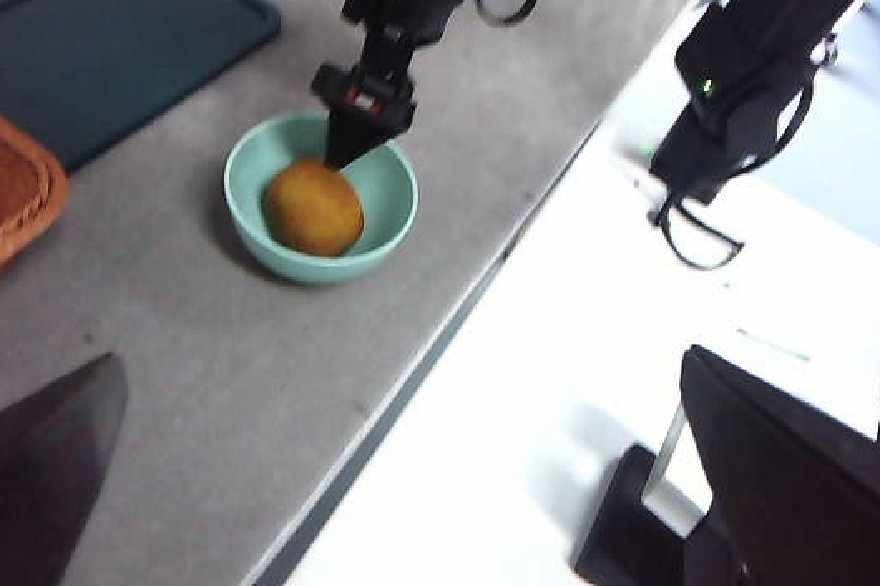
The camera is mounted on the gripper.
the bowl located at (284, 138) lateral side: Left.
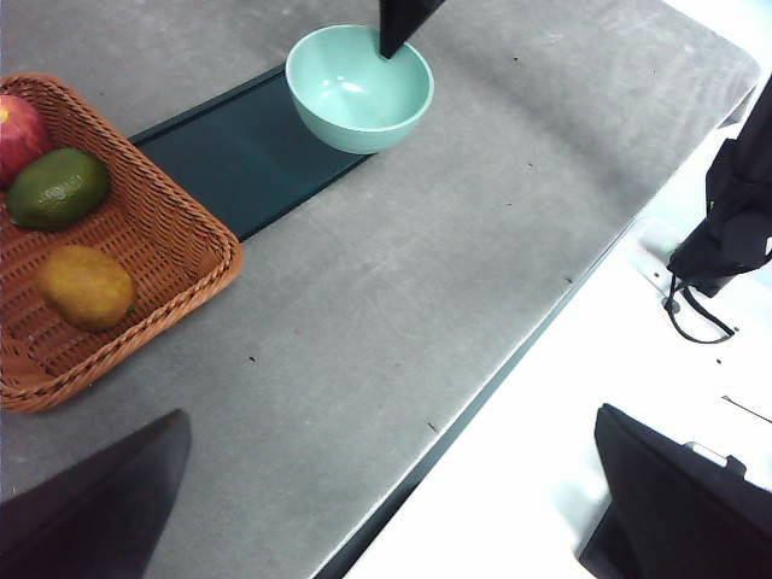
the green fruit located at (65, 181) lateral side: Left.
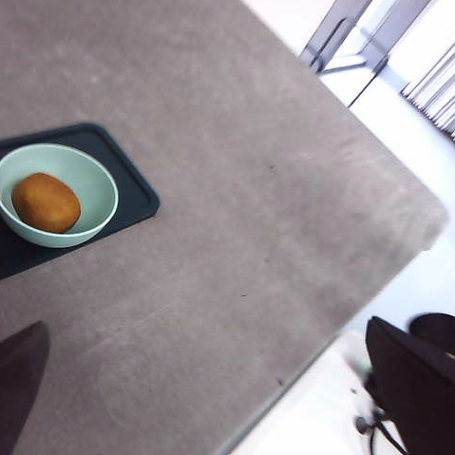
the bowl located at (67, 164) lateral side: Left.
